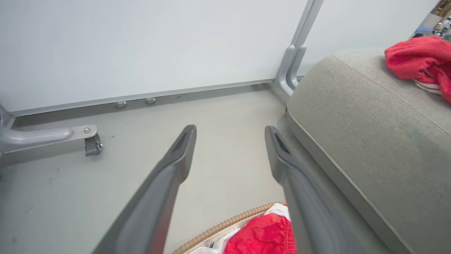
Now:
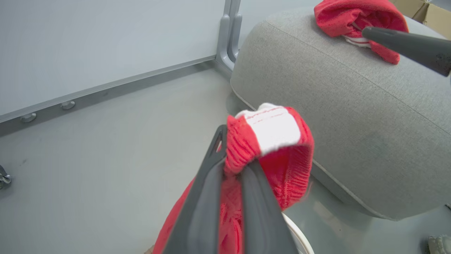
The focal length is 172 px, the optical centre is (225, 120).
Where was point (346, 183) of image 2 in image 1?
[397, 226]
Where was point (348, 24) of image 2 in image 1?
[420, 70]
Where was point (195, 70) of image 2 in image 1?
[252, 89]
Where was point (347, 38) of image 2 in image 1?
[417, 82]
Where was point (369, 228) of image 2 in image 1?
out of view
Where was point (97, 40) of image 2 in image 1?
[188, 55]
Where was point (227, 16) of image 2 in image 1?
[292, 46]
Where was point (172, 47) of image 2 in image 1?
[240, 67]
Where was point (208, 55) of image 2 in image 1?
[267, 78]
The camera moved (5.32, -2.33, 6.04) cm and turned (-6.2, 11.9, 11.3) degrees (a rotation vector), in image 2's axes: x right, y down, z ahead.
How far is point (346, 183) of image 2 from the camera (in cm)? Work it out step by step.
Same point in image 1: (397, 226)
Lens distortion: too large to triangulate
Depth by eye ≈ 38.7 cm
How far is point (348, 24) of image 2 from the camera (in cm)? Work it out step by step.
Same point in image 1: (420, 70)
Lens distortion: too large to triangulate
Depth by eye ≈ 31.2 cm
